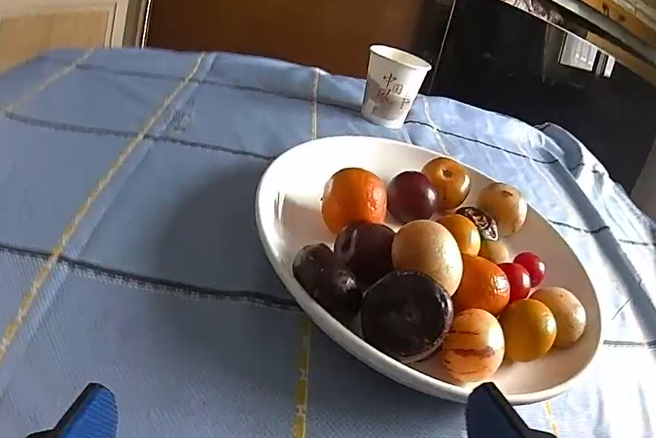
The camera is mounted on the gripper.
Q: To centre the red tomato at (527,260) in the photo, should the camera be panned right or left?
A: right
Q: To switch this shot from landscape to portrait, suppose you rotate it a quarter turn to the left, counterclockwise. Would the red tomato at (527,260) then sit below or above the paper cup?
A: above
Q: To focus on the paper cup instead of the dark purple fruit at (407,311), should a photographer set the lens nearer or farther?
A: farther
